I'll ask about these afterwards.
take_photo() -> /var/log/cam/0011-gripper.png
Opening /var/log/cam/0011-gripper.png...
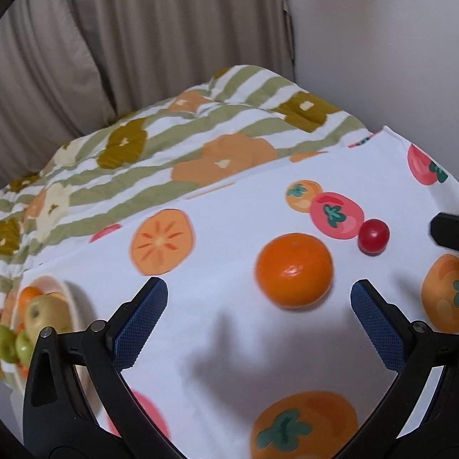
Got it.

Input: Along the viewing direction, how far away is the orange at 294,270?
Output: 14.5 cm
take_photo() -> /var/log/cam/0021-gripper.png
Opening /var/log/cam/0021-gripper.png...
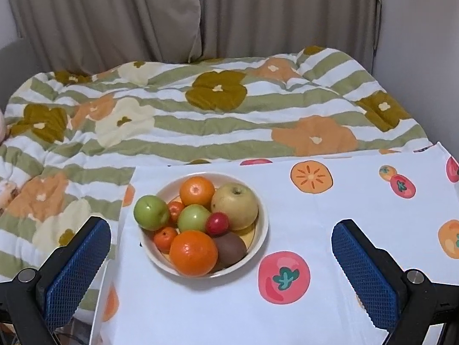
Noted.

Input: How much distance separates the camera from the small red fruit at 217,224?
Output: 34.5 cm
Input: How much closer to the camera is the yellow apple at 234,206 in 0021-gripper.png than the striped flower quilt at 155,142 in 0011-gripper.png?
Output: 26.7 cm
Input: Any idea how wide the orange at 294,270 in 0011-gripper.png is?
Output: 5.8 cm
